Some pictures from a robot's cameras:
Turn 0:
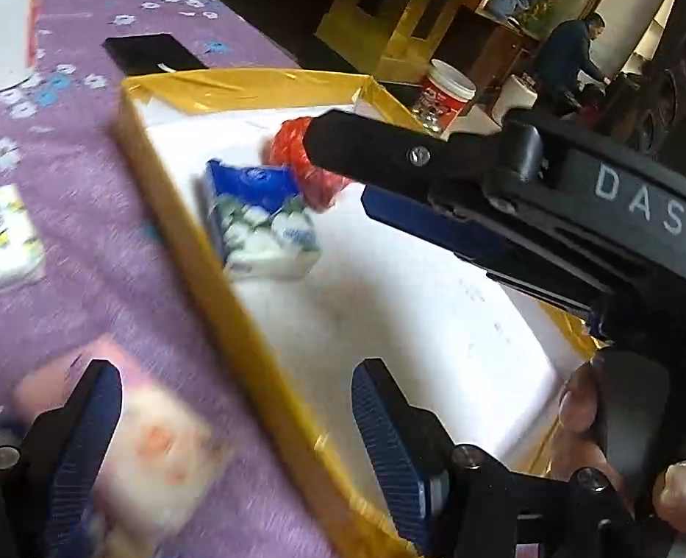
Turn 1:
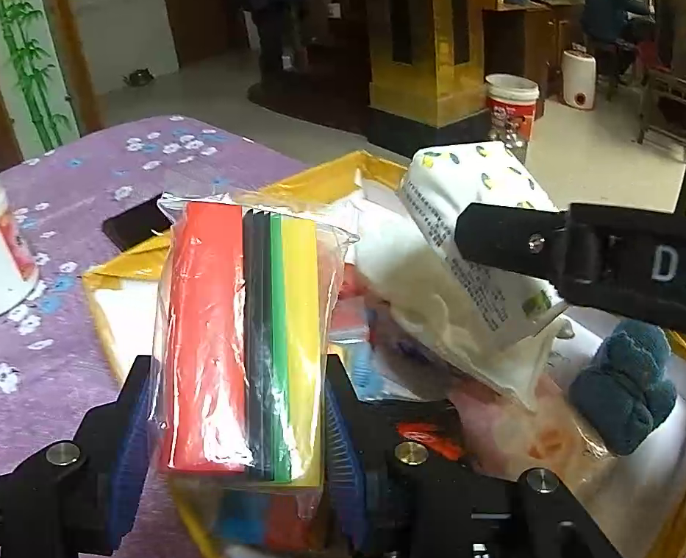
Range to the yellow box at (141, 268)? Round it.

around 11 inches

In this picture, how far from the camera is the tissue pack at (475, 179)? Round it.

around 6 inches

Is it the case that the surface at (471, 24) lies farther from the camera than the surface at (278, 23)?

no

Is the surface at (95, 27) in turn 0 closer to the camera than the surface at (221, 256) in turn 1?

no

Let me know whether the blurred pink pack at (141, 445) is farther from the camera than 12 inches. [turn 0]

no

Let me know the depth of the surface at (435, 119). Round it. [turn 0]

around 90 inches

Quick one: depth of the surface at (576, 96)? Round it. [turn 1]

around 110 inches

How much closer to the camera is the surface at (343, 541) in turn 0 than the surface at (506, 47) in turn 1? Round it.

81 inches

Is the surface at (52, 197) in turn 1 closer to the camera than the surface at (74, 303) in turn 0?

no

